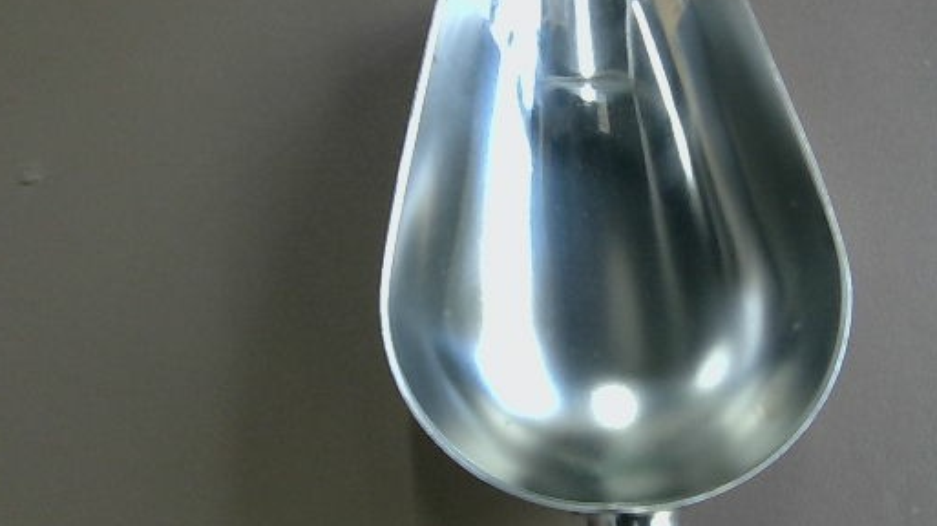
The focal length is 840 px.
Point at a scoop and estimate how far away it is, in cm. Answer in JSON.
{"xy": [671, 223], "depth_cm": 20.0}
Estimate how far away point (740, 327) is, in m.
0.187
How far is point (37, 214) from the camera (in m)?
0.226
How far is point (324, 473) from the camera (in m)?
0.211
